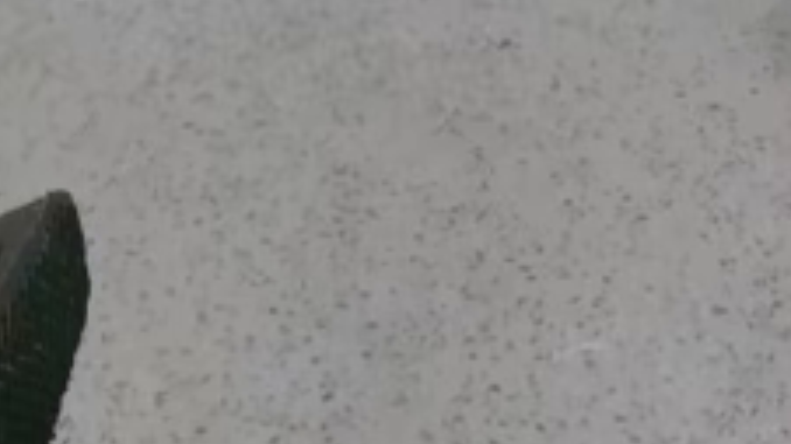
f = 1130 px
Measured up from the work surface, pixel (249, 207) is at 0.000 meters.
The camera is 0.261 meters above the work surface.
